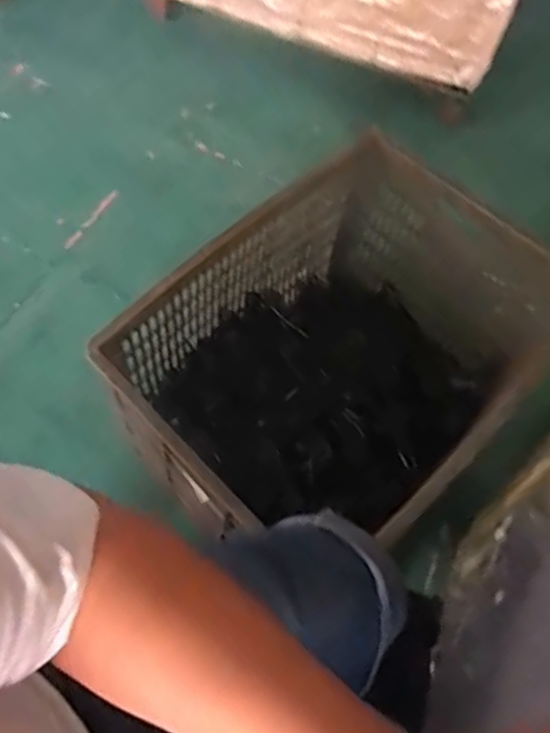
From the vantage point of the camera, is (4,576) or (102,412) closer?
(4,576)

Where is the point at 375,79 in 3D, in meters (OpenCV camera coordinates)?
(0.347, -0.998, 2.073)

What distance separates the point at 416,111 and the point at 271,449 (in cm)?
157.7

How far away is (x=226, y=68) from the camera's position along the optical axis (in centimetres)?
201.7

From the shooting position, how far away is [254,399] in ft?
3.35

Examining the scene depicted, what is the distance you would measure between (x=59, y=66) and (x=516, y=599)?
193.9 cm

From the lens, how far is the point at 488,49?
1352 mm

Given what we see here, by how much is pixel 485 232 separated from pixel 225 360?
0.56 m

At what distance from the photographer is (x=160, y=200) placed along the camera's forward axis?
1.40 m

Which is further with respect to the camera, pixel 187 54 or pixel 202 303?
pixel 187 54

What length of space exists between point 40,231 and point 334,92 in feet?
3.81

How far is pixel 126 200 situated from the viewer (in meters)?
1.41

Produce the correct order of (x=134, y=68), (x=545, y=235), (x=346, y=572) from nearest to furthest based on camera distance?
(x=346, y=572) < (x=134, y=68) < (x=545, y=235)

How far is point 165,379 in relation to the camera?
3.754 ft

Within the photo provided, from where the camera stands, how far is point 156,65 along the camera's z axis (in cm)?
194.0

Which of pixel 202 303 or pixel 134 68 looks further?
pixel 134 68

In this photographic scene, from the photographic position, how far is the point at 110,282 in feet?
4.38

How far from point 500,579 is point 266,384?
0.57 metres

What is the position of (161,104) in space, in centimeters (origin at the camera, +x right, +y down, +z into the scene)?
(-40.0, -92.2, 205.3)

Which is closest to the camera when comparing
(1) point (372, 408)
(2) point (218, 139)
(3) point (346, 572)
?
(3) point (346, 572)

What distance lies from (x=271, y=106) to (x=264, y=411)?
1519 millimetres

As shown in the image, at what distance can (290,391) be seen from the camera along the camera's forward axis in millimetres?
1041

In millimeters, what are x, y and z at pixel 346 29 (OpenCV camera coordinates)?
(181, -851, 1491)
